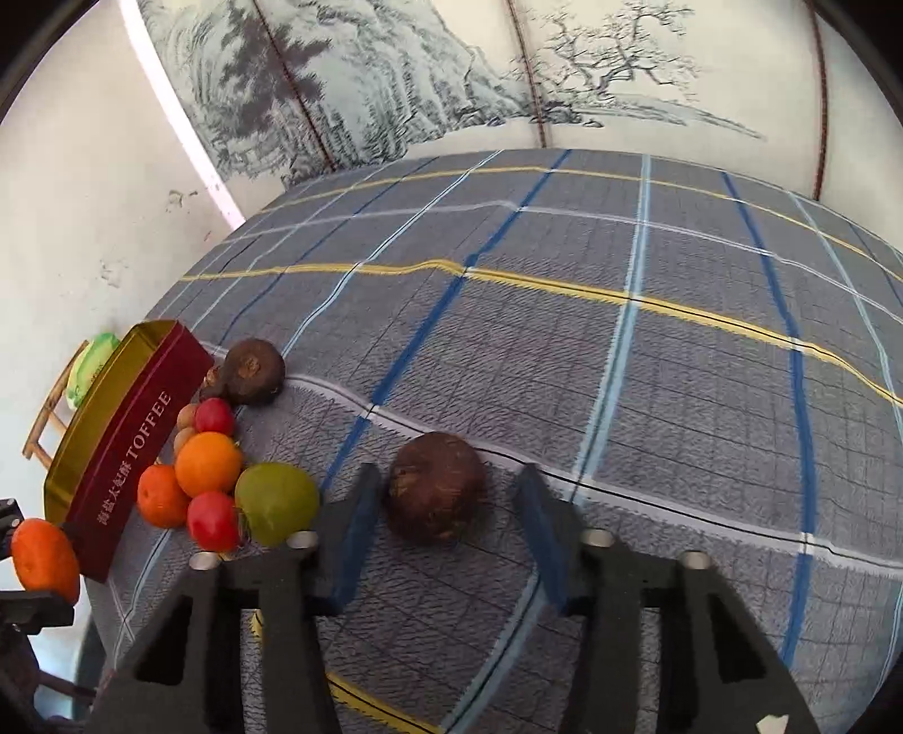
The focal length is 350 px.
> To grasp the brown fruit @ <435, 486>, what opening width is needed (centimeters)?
Around 3.1 centimeters.
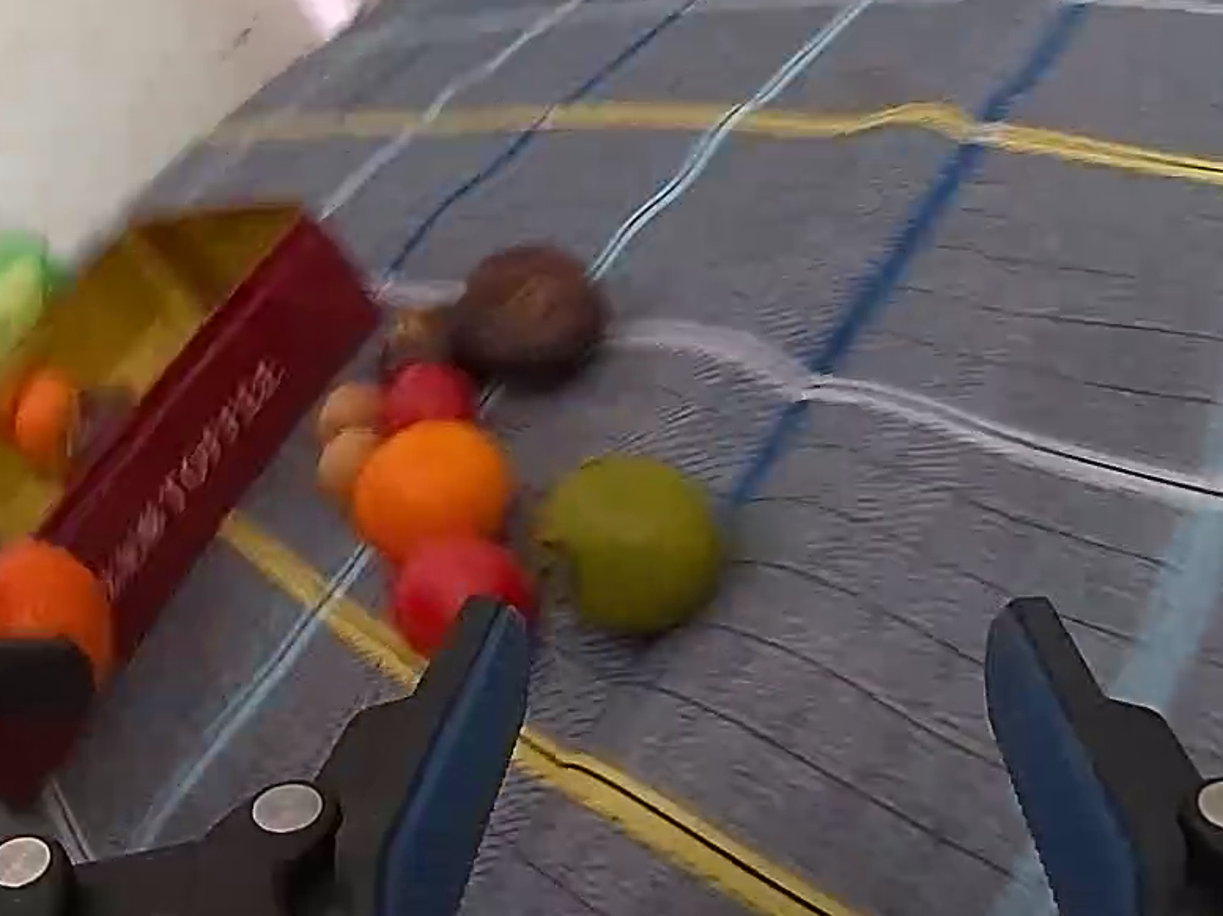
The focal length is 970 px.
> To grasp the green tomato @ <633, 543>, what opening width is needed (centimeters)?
Around 3.9 centimeters.
